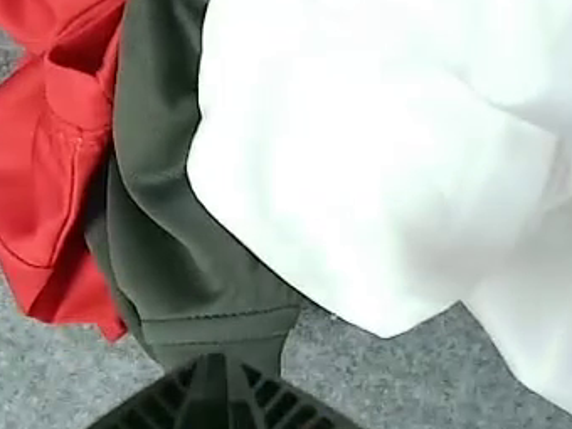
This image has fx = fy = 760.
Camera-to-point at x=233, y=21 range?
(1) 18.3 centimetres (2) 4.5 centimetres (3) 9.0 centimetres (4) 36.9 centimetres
1
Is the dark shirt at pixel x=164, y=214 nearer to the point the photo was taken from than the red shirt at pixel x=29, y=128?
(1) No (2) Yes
2
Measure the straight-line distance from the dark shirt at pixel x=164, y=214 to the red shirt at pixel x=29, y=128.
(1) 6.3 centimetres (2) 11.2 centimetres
1
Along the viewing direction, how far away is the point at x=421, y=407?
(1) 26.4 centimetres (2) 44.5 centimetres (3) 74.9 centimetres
1
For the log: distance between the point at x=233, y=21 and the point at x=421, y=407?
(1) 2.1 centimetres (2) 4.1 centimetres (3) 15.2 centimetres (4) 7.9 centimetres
3
